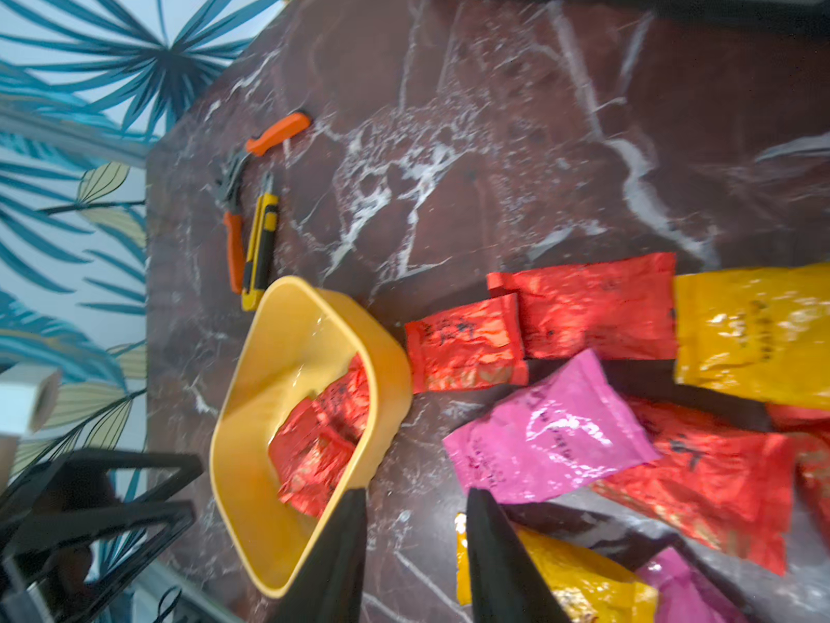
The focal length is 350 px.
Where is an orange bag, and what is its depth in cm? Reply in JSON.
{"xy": [718, 485], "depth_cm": 16.1}
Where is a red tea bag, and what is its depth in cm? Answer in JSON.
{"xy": [466, 342], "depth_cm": 24.7}
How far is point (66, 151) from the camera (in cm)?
66.3
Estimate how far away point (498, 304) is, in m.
0.229
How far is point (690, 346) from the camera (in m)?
0.180
